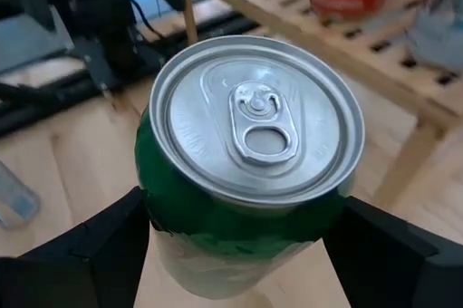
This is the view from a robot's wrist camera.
Query: Please tell me the depth of the green sprite can located at (x=247, y=150) as seen from the camera. I need it in centimetres.
Result: 7.1
Query: Please tell me the depth of the red fanta can located at (x=342, y=0) as seen from the camera. I need it in centimetres.
Result: 24.2
Query: Please tell me the depth of the lid located at (x=258, y=123) as seen from the camera. I need it in centimetres.
Result: 7.5
